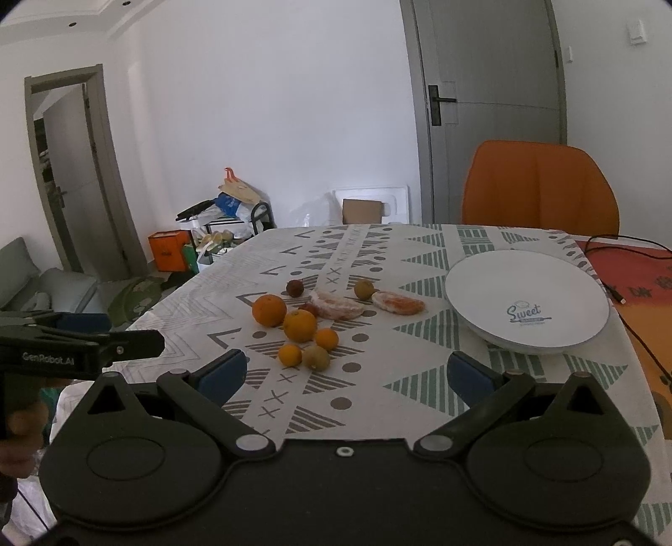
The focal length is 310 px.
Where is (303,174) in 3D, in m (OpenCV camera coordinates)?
(-0.263, -0.639, 1.869)

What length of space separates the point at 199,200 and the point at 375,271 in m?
2.155

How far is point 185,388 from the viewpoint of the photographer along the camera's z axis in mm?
75

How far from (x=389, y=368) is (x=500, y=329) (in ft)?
0.424

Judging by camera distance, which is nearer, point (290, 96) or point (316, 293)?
point (316, 293)

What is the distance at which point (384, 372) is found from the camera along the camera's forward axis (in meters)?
0.290

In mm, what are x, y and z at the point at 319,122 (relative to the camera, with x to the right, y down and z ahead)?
(-155, -911, 1680)

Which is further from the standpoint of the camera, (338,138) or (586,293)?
(338,138)

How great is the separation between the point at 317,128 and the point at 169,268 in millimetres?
1681

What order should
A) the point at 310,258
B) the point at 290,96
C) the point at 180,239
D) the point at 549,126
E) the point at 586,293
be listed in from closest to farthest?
the point at 586,293
the point at 310,258
the point at 549,126
the point at 290,96
the point at 180,239

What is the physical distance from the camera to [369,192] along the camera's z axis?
179.3 centimetres

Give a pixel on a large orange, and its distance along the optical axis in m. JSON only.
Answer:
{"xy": [269, 310], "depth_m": 0.367}

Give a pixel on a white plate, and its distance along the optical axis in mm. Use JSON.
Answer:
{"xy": [526, 300], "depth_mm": 342}

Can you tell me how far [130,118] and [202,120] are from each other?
0.871m

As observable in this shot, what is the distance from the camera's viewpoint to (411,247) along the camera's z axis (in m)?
0.520

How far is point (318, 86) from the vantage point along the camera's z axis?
5.152ft

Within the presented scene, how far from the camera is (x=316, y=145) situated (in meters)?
1.757

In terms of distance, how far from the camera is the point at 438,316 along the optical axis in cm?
34.9

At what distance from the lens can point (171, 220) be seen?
2347mm
